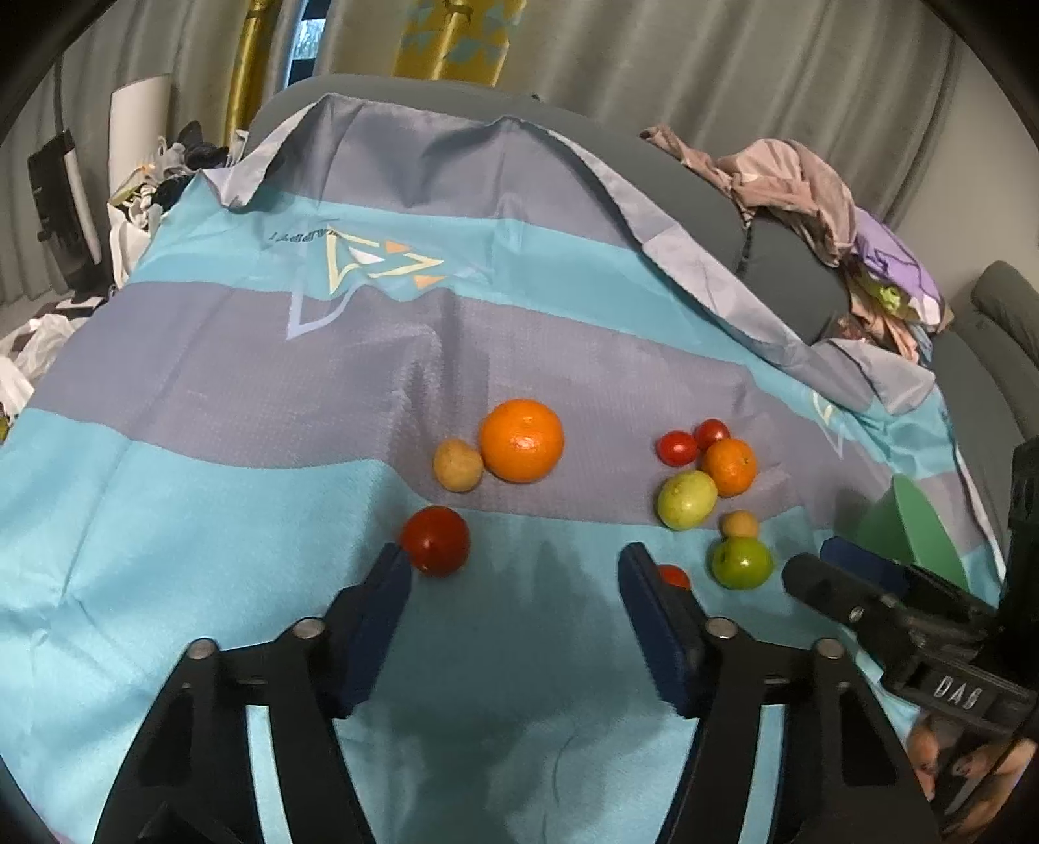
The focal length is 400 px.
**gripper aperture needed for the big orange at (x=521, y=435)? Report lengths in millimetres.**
45 millimetres

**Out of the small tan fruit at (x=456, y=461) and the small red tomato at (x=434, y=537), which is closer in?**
the small red tomato

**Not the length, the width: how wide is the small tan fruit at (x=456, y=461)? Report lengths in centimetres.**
2.6 centimetres

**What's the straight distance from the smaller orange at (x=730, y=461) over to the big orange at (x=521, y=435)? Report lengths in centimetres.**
15.6 centimetres

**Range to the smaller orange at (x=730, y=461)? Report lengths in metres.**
0.252 metres

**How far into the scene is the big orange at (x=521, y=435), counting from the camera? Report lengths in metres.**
0.206 metres

